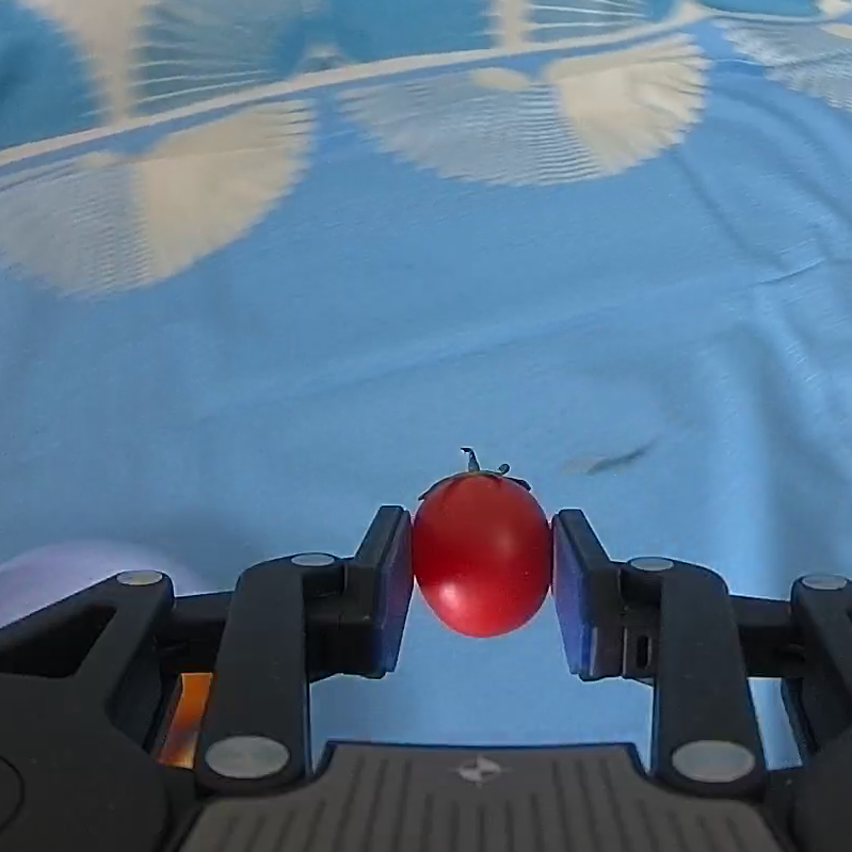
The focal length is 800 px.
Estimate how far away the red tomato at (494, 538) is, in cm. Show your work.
Physical size ~ 2.8 cm
Opposite edges: (430, 605), (534, 498)
Apparent size = sqrt((534 - 430)**2 + (605 - 498)**2) = 149 px
Distance = focal length * physical size / apparent size = 800 * 2.8 / 149 = 15.0 cm
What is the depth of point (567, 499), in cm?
36.3
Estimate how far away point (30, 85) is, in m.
0.480
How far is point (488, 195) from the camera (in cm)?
49.0
